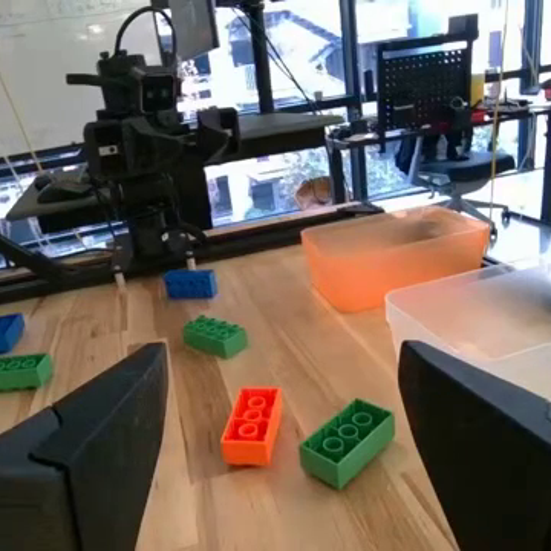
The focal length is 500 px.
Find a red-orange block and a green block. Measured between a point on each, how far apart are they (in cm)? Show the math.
Red-orange block: pixel (251, 426), depth ≈ 35.1 cm
Green block: pixel (352, 436), depth ≈ 32.5 cm
Difference across the image ≈ 6.6 cm
Depth difference = 35.1 - 32.5 = 2.6 cm
Distance = sqrt(difference across the image^2 + depth difference^2) = sqrt(6.6^2 + 2.6^2) = 7.1 cm
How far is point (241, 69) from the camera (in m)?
2.946
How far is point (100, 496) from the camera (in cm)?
7.0
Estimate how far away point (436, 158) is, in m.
2.842
